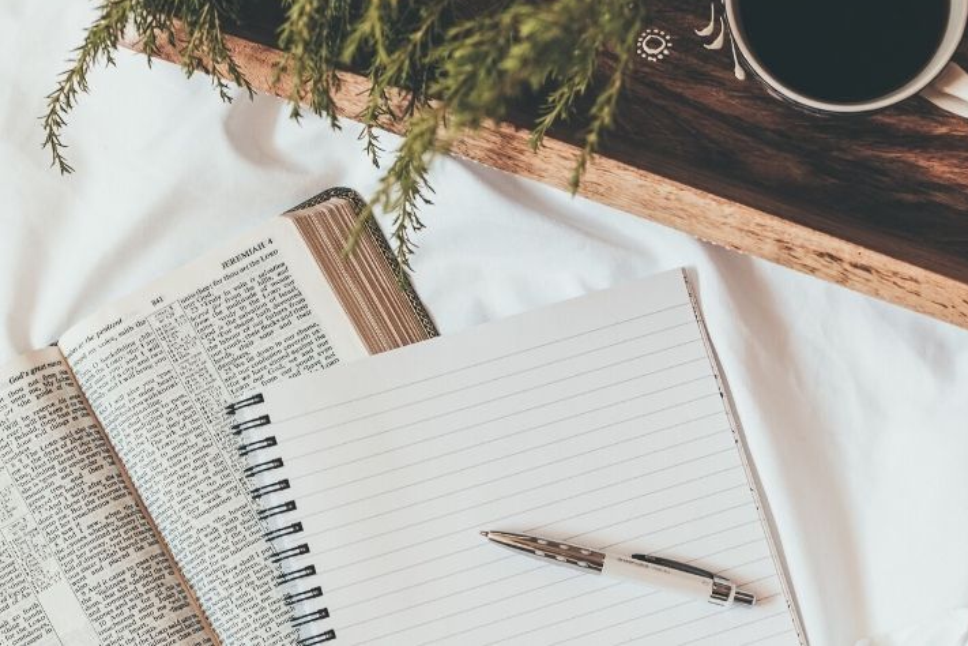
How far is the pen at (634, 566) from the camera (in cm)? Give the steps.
Opposite edges: (483, 530), (756, 600)
Physical size across the view ≈ 19.3 cm
Apparent size = √((756 − 483)² + (600 − 530)²) = 282 px
Focal length ≈ 1010 px
Distance from the camera = focal length × physical size ÷ apparent size = 1010 × 19.3 ÷ 282 = 69.1 cm
